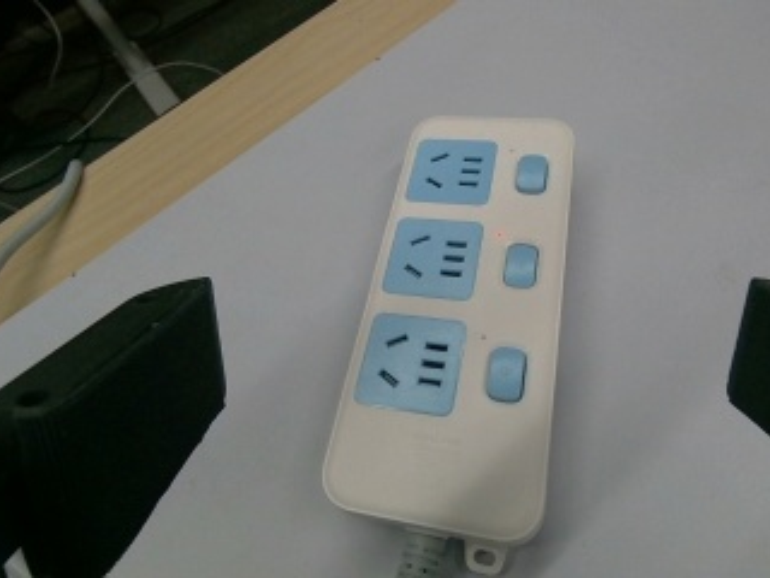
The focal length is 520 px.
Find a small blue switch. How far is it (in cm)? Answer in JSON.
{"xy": [506, 362], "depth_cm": 17.2}
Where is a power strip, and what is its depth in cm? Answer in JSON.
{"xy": [436, 463], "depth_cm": 16.2}
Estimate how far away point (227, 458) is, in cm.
20.1
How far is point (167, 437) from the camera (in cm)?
7.6
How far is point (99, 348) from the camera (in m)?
0.07
